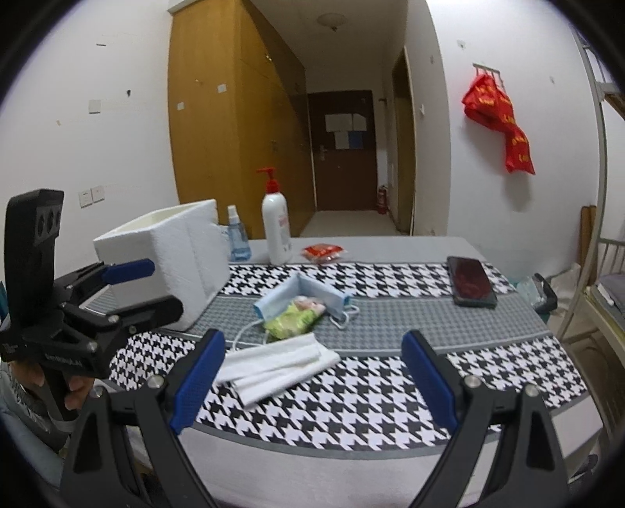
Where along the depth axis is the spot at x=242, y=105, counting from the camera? 130 cm
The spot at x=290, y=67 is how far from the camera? 221 cm
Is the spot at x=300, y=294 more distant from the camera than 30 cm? yes
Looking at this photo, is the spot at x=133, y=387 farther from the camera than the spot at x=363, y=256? no
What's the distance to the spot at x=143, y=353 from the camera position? 27 cm
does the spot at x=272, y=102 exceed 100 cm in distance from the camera yes
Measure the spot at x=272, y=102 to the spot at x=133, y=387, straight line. 231 cm
